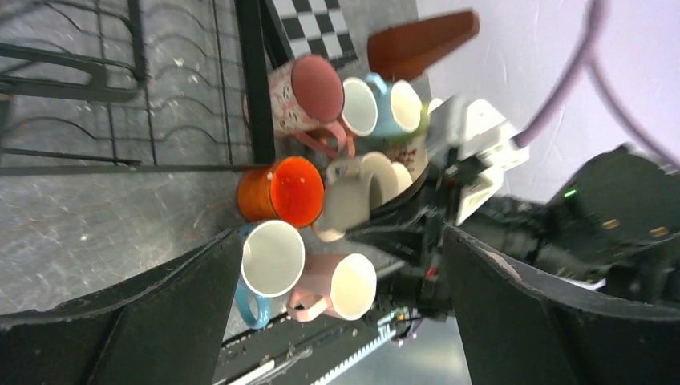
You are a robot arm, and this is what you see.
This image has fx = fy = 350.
Who is nearer to the camera, the spot at pixel [72, 74] or the spot at pixel [250, 150]? -> The spot at pixel [72, 74]
Give me the depth of the spot at pixel [396, 291]. Report lengths in centimeters. -> 64.7 cm
What depth would a depth sensor at the camera report for the spot at pixel [340, 244] in centimeters? -> 58.8 cm
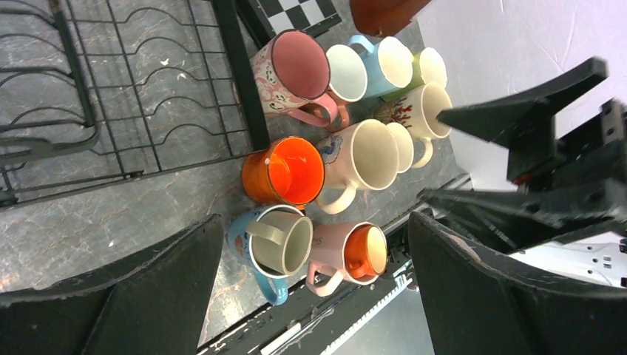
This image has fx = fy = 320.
Who is nearer to the camera, the spot at pixel [154, 336] or the spot at pixel [296, 56]? -> The spot at pixel [154, 336]
Give me the depth of the spot at pixel [102, 189]. Report lengths in centimeters. -> 34.9 cm
What depth would a depth sensor at the camera report for the spot at pixel [210, 41] in centimeters? -> 41.7 cm
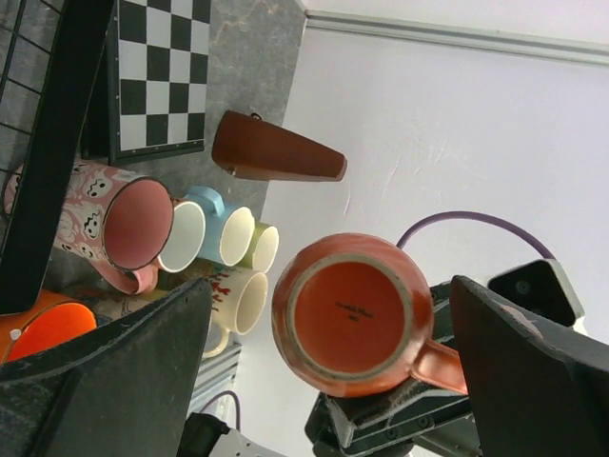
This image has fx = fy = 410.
Who is nearer to the camera, the spot at pixel [2, 339] or the spot at pixel [580, 57]? -> The spot at pixel [2, 339]
Give me the depth of the spot at pixel [117, 267]. Report lengths in centimeters. -> 36.5 cm
What depth would a depth sensor at the camera report for the spot at pixel [470, 423] in centimeters? -> 27.0 cm
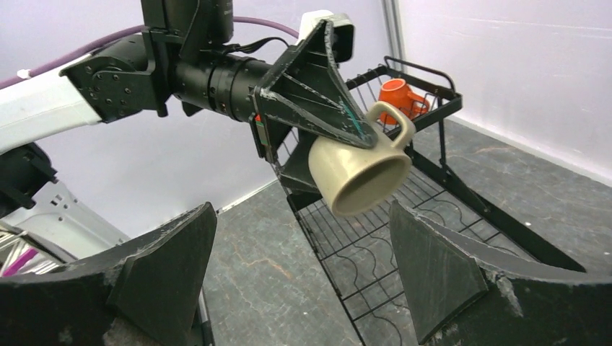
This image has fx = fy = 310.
Who is nearer to the camera, the spot at pixel [593, 231] or the spot at pixel [466, 249]? -> The spot at pixel [466, 249]
Give me the depth of the spot at pixel [42, 34]. Report lengths in centimeters. -> 56.6 cm
What depth would a depth sensor at the camera report for the spot at pixel [160, 171] in centimeters? -> 77.9 cm
